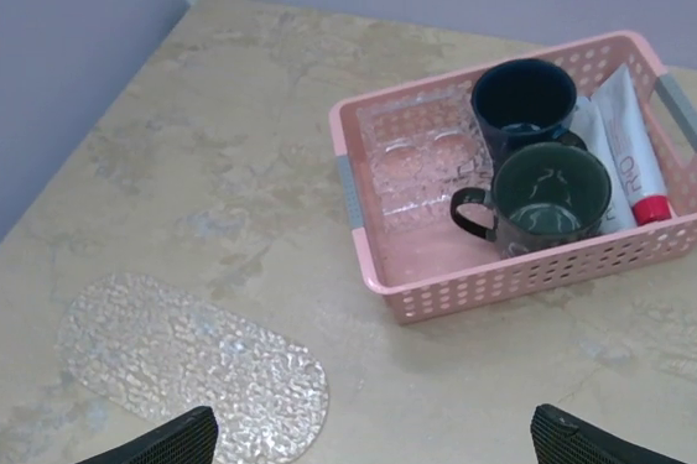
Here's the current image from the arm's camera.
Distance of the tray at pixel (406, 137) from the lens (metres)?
About 0.536 m.
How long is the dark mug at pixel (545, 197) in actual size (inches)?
I'd say 5.1 in.
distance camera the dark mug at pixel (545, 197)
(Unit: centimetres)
Around 45.4 cm.
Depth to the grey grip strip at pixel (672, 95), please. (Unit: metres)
The camera is 0.449 m from the grey grip strip at pixel (672, 95).
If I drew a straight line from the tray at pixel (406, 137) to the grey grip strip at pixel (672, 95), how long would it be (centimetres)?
23.8 cm
